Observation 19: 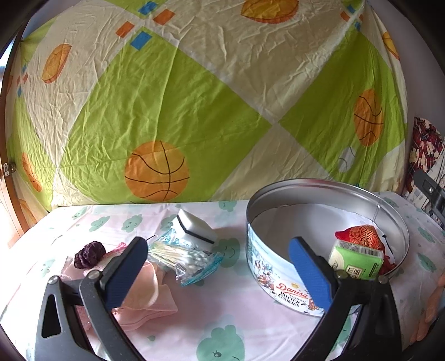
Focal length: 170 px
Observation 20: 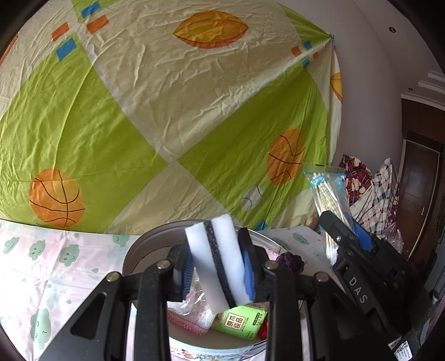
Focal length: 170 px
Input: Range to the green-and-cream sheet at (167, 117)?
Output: about 26.7cm
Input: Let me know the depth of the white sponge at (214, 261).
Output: about 9.0cm
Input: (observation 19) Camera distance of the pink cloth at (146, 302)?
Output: about 12.8cm
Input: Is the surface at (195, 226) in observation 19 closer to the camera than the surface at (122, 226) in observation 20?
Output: yes
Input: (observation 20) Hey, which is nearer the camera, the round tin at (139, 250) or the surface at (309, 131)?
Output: the round tin at (139, 250)
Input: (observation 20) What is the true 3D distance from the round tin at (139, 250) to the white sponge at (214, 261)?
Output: about 20.4cm
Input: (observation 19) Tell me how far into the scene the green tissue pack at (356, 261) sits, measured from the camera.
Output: about 12.7cm
